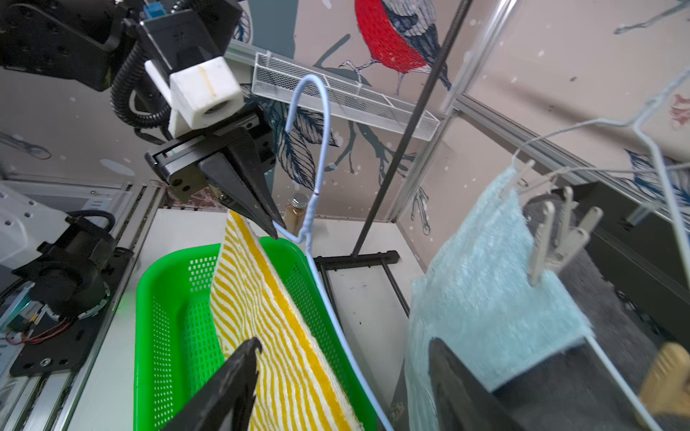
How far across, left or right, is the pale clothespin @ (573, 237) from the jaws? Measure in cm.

It comes to 18.7 centimetres to the right.

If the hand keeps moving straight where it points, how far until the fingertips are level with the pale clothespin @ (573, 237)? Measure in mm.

Approx. 107 millimetres.

